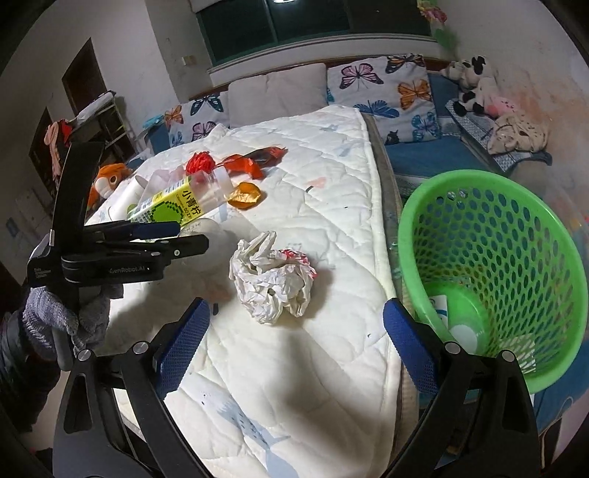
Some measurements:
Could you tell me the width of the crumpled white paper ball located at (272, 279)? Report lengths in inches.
2 inches or so.
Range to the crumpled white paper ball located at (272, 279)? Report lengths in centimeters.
15 centimeters from the camera.
